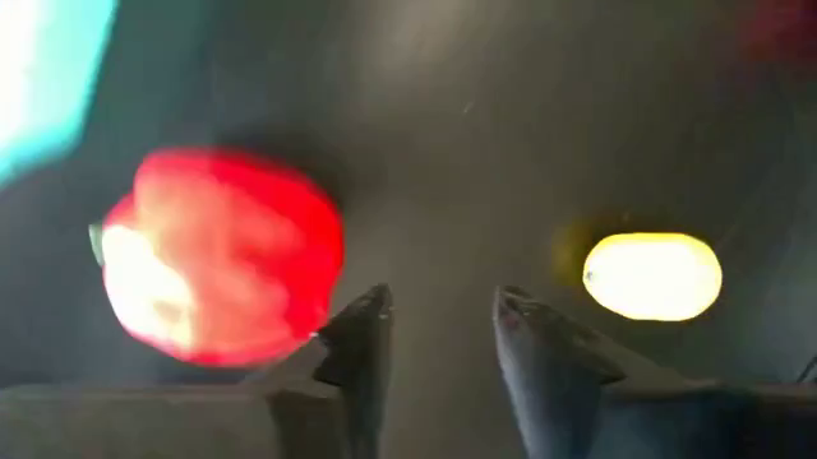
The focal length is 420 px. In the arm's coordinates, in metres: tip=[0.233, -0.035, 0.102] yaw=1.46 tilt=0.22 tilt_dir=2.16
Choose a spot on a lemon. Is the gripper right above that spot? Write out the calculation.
Lemon: pixel (651, 274)
Going straight down, the gripper lands at: (395, 224)
Error right in the image: about 0.127 m
Error up in the image: about -0.024 m
Image right, in the arm's axes = (cos(yaw), sin(yaw)) = (cos(1.46), sin(1.46)) = (0.111, 0.994)
Image up, in the arm's axes = (-sin(yaw), cos(yaw)) = (-0.994, 0.111)
Move = error right * image right + error up * image up = 0.127 * (0.111, 0.994) + (-0.024) * (-0.994, 0.111) = (0.038, 0.124) m
New position = tip + move = (0.233, -0.035) + (0.038, 0.124) = (0.271, 0.089) m
Distance to move = sqrt(0.038^2 + 0.124^2) = 0.130 m
Lined up (within 0.02 m)? 0.130 >= 0.02, so no
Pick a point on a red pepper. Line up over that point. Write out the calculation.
Red pepper: pixel (220, 270)
Going straight down, the gripper lands at: (395, 224)
Error right in the image: about -0.070 m
Error up in the image: about -0.002 m
Image right, in the arm's axes = (cos(yaw), sin(yaw)) = (cos(1.46), sin(1.46)) = (0.111, 0.994)
Image up, in the arm's axes = (-sin(yaw), cos(yaw)) = (-0.994, 0.111)
Move = error right * image right + error up * image up = -0.070 * (0.111, 0.994) + (-0.002) * (-0.994, 0.111) = (-0.006, -0.070) m
New position = tip + move = (0.233, -0.035) + (-0.006, -0.070) = (0.227, -0.105) m
Distance to move = sqrt((-0.006)^2 + (-0.070)^2) = 0.070 m
Lined up already (within 0.02 m)? 0.070 >= 0.02, so no
